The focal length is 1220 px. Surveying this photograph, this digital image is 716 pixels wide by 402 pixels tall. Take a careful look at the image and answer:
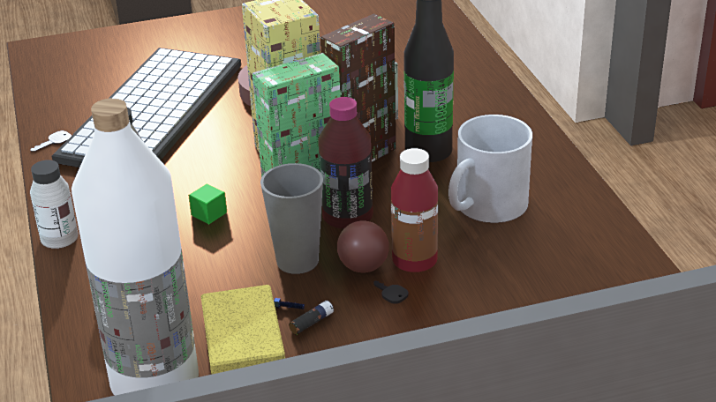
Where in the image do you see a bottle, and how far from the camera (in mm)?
[414, 213], 1297 mm

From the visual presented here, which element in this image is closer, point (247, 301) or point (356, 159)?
point (247, 301)

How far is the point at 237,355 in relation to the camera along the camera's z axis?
118.0 cm

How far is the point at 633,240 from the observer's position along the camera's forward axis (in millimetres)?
1378

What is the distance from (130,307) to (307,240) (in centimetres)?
26.6

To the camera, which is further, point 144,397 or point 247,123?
point 247,123

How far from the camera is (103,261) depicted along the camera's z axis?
1.082 metres

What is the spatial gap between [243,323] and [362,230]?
178 millimetres

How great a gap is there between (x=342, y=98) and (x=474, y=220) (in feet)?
0.696

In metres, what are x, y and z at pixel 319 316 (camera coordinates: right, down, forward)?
(-0.040, 0.120, 1.270)

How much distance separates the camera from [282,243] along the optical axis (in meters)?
1.322

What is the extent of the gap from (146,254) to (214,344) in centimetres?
15.4

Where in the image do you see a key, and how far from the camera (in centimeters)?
(392, 293), 130.8 centimeters

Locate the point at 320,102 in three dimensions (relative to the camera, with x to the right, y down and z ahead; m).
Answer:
(-0.042, -0.112, 1.389)

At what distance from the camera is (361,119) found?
147.8 centimetres

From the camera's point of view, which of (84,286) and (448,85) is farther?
(448,85)

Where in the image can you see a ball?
[363,246]

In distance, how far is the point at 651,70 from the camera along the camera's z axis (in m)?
2.895

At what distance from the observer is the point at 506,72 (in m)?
1.703

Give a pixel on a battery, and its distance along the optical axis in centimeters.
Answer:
(311,317), 126.4 centimeters

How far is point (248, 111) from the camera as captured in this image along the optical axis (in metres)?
1.637
